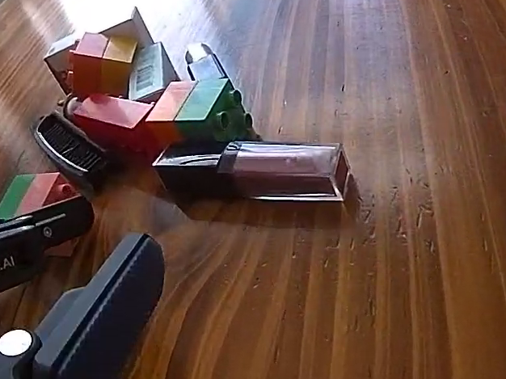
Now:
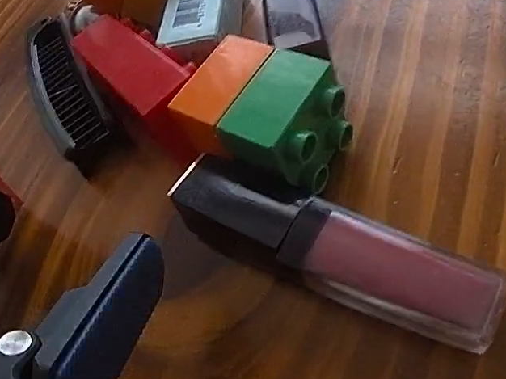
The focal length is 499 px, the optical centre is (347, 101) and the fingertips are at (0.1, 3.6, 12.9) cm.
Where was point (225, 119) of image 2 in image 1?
[178, 116]
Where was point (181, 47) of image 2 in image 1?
[145, 97]
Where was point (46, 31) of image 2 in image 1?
[46, 121]
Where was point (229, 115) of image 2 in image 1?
[181, 113]
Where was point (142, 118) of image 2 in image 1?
[130, 136]
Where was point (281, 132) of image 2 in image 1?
[209, 110]
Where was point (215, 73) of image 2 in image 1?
[169, 99]
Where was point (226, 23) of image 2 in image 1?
[168, 81]
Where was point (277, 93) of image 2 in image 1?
[204, 95]
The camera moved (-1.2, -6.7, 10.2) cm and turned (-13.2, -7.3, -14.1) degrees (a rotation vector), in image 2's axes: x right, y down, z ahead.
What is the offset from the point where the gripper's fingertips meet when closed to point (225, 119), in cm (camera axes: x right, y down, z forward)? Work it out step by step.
Same point in image 1: (178, 116)
Lens distortion: small
Without the rotation = (178, 116) rotated by (13.2, 7.3, 14.1) degrees = (258, -32)
Shift in y = -32 − 119 = -151 px
Pixels from centre = -32 − 101 = -133 px
Depth = (focal length × move down − pixels from centre × move ahead) ÷ shift = (499 × (-6.7) − (-133) × 10.2) ÷ (-151) = (-3343.3 − (-1356.6)) ÷ (-151) = -1986.7 ÷ (-151) = 13.2 cm
Right of the camera = (x − centre x) × depth ÷ focal length = (225 − 347) × 13.2 ÷ 499 = -3.2 cm
Down from the camera = (y − centre y) × depth ÷ focal length = (119 − 101) × 13.2 ÷ 499 = 0.5 cm
Offset = (right, down, depth) − fingertips = (-3.2, 0.5, 13.2) − (0.1, 3.6, 12.9) = (-3.3, -3.1, 0.3) cm
Would the fingertips close on that exact spot? no
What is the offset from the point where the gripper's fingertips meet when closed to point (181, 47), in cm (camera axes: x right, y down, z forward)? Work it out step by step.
Same point in image 1: (145, 97)
Lens distortion: significant, but it mostly cancels in the depth
Without the rotation = (145, 97) rotated by (13.2, 7.3, 14.1) degrees = (230, -59)
Shift in y = -59 − 47 = -106 px
Pixels from centre = -59 − 101 = -160 px
Depth = (focal length × move down − pixels from centre × move ahead) ÷ shift = (499 × (-6.7) − (-160) × 10.2) ÷ (-106) = (-3343.3 − (-1632)) ÷ (-106) = -1711.3 ÷ (-106) = 16.1 cm
Right of the camera ≈ -5.6 cm
Down from the camera ≈ -1.8 cm
Offset = (right, down, depth) − fingertips = (-5.6, -1.8, 16.1) − (0.1, 3.6, 12.9) = (-5.7, -5.4, 3.2) cm
Would the fingertips close on that exact spot? no
